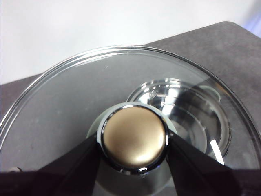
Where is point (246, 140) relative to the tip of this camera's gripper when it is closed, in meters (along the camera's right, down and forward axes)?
(0.115, 0.016, 0.057)

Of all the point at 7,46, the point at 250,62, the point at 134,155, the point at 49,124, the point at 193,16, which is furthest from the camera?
the point at 193,16

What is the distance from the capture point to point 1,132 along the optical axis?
173 mm

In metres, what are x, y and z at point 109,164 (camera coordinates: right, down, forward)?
(-0.013, 0.035, 0.099)

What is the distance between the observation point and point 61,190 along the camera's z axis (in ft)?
0.235

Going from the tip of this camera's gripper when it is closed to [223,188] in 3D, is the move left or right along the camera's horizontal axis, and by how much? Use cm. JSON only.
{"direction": "right", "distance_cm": 3.0}

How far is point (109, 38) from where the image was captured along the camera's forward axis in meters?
0.734

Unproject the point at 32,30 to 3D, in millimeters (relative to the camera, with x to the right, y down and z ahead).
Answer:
(-311, -210, 574)

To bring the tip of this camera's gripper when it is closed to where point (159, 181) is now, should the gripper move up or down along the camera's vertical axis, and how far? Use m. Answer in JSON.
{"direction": "down", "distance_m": 0.024}

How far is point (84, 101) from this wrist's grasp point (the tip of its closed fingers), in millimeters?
134

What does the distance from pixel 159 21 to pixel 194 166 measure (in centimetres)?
80.5

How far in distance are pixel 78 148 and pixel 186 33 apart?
0.929m

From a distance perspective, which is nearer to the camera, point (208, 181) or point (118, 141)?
point (208, 181)

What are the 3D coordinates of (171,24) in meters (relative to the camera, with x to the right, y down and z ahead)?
(0.174, -0.334, 0.844)

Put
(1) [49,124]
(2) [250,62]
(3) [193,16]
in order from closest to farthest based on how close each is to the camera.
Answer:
(1) [49,124], (2) [250,62], (3) [193,16]

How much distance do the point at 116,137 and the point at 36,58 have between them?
2.132ft

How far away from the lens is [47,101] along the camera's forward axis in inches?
8.19

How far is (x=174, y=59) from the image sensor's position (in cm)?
24.7

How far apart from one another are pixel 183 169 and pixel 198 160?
0.011 meters

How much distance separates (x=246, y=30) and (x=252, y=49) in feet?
0.555

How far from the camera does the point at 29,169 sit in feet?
0.636

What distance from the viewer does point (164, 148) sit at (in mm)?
102

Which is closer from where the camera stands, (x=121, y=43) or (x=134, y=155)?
(x=134, y=155)

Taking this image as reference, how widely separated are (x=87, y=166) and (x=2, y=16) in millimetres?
595

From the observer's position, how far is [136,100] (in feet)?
1.098

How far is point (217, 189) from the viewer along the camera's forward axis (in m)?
0.065

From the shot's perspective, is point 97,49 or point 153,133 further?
point 97,49
